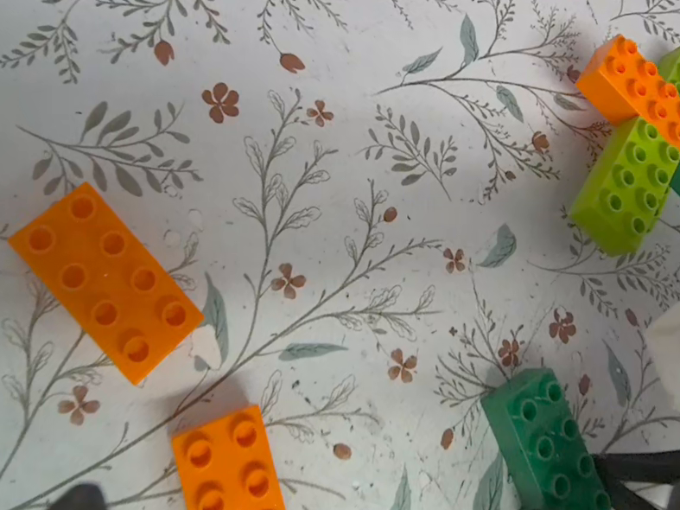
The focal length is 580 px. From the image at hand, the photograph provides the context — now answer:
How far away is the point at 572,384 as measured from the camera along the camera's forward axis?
28.9cm

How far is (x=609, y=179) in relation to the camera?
275 millimetres

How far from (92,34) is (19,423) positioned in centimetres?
14.2

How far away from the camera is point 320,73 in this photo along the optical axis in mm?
273

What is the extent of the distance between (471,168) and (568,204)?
2.42 inches

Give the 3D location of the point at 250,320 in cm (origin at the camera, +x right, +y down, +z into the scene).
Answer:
(-3.6, 2.3, 24.6)

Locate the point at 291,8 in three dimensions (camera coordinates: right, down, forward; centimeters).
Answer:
(-2.3, -11.3, 27.4)

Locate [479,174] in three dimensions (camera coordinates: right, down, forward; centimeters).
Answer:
(7.2, -4.0, 29.2)

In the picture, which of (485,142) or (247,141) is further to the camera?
(485,142)

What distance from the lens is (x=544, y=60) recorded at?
1.049 ft

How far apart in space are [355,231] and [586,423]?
0.146 meters

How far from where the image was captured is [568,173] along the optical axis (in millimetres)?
310

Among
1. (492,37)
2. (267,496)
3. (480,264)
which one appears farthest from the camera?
(492,37)

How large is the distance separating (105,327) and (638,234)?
233 mm

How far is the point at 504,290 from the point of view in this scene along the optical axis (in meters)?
0.285

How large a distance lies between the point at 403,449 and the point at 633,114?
0.645 ft

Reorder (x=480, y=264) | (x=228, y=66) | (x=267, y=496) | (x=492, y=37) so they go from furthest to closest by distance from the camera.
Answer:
(x=492, y=37) > (x=480, y=264) > (x=228, y=66) > (x=267, y=496)

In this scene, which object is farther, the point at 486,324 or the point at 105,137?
the point at 486,324

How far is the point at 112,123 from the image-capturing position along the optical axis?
24.2 centimetres

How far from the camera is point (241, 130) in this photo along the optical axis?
257mm

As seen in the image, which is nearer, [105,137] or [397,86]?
[105,137]

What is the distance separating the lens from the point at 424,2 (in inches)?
11.78

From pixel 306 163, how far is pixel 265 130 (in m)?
0.023
